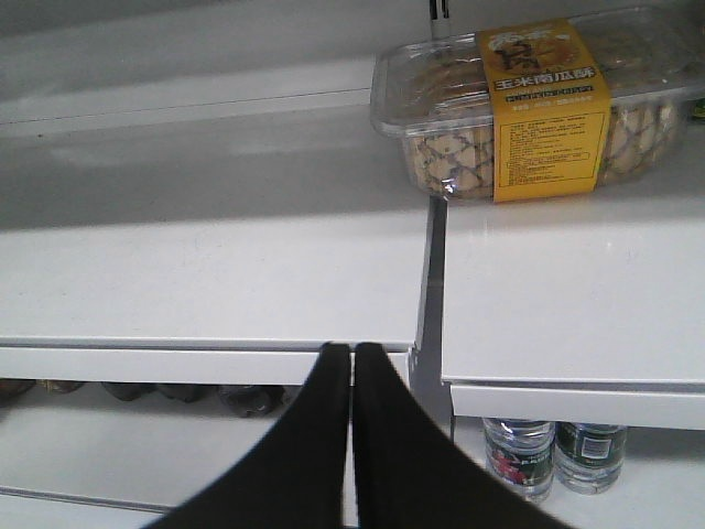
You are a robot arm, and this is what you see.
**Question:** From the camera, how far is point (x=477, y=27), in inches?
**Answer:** 21.0 inches or so.

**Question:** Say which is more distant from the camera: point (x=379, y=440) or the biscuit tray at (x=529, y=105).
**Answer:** The biscuit tray at (x=529, y=105) sits farther back.

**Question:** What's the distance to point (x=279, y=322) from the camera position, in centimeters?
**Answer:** The depth is 37.2 centimeters.

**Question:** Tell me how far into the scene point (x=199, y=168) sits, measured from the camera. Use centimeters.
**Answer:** I'd say 56.2 centimeters.

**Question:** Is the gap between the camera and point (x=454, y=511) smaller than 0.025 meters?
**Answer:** no

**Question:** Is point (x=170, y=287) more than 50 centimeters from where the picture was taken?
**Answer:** no

